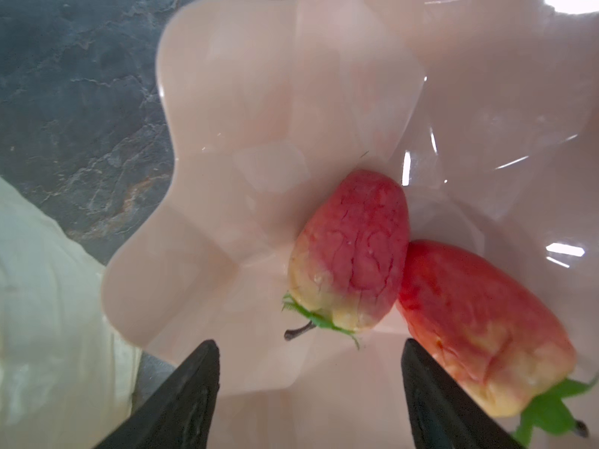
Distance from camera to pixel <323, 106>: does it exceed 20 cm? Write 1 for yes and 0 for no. 0
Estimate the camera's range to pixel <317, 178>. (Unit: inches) 5.1 in
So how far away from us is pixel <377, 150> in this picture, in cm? 12.4 cm
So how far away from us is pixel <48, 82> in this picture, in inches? 7.0 in
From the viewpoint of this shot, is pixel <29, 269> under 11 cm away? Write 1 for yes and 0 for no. 0
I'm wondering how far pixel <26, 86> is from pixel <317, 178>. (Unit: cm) 21.9 cm
